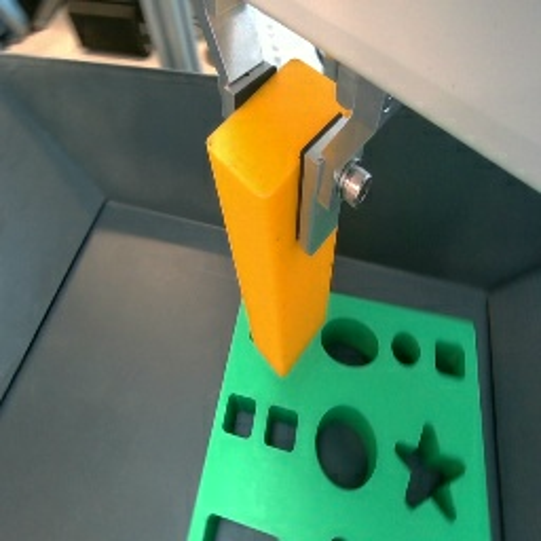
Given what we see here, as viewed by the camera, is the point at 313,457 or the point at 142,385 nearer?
the point at 313,457

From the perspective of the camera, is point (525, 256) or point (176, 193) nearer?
point (525, 256)

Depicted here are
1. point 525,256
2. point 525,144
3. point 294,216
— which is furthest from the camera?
point 525,256

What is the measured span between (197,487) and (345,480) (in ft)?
0.480

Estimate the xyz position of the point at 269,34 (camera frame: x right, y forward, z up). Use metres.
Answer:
(0.006, 0.421, 0.227)

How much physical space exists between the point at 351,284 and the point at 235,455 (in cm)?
20.7

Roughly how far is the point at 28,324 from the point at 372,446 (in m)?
0.411

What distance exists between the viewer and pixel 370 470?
0.293m

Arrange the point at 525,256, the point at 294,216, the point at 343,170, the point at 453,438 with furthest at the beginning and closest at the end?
the point at 525,256
the point at 453,438
the point at 294,216
the point at 343,170

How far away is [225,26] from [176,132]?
0.983 feet

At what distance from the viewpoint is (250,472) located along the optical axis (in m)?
0.284

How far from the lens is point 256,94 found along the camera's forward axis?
0.126 meters

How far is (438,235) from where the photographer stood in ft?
1.190

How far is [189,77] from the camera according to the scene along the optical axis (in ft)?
1.160

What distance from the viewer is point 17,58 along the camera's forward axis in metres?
0.397

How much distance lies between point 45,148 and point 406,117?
45.4cm

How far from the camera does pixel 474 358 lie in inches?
12.05

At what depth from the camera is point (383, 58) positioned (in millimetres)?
75

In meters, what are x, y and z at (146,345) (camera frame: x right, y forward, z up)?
(-0.141, 0.393, -0.068)

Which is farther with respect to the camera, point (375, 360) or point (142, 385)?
point (142, 385)

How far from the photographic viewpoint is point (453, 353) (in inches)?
12.64

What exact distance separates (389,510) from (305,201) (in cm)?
23.4

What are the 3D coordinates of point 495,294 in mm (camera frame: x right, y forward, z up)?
(263, 372, -21)
